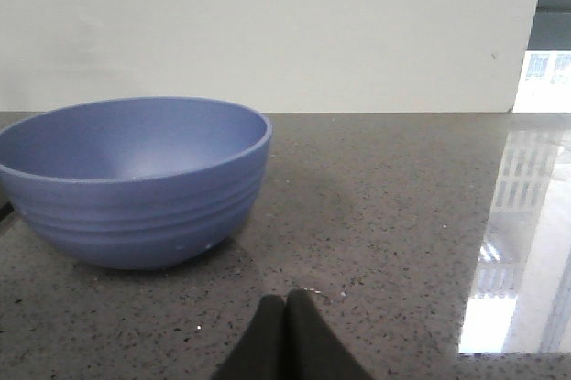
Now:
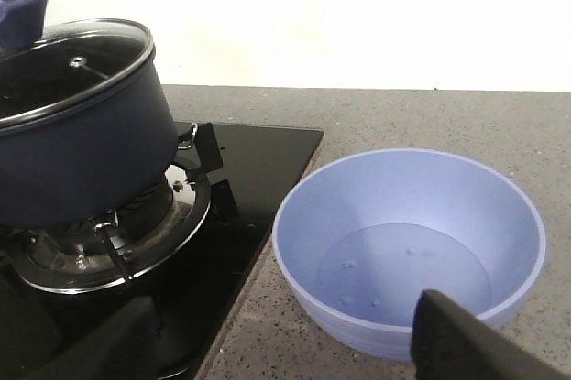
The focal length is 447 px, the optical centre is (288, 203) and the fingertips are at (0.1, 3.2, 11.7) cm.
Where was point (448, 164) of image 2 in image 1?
[197, 107]
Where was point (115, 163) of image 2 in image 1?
out of view
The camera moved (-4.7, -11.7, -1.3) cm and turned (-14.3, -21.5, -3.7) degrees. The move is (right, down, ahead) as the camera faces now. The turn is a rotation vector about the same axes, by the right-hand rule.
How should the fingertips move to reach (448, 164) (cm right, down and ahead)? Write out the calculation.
Match in image 1: (197, 107)
Lens distortion: small
Without the rotation = (197, 107) rotated by (14.3, 21.5, 3.7) degrees = (378, -20)
Shift in y = -20 - 164 = -184 px
Pixels from centre = -20 - 203 = -223 px
Depth = (focal length * move down - pixels from centre * move ahead) / shift = (447 * (-11.7) - (-223) * (-1.3)) / (-184) = (-5229.9 - 289.9) / (-184) = -5519.8 / (-184) = 30.0 cm
Right of the camera = (x - centre x) * depth / focal length = (448 - 288) * 30.0 / 447 = 10.7 cm
Down from the camera = (y - centre y) * depth / focal length = (164 - 203) * 30.0 / 447 = -2.6 cm
Offset = (right, down, depth) - fingertips = (10.7, -2.6, 30.0) - (0.1, 3.2, 11.7) = (10.6, -5.8, 18.3) cm
Would closing now pinch that exact spot? no
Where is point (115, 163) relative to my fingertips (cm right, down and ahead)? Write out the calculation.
Match in image 1: out of view, so can't triangulate
Depth by eye ~ 30.5 cm
Right of the camera = (x - centre x) * depth / focal length = (115 - 288) * 30.5 / 447 = -11.8 cm
Down from the camera = (y - centre y) * depth / focal length = (163 - 203) * 30.5 / 447 = -2.7 cm
Offset = (right, down, depth) - fingertips = (-11.8, -2.7, 30.5) - (0.1, 3.2, 11.7) = (-11.9, -5.9, 18.8) cm
Would closing now pinch that exact spot? no
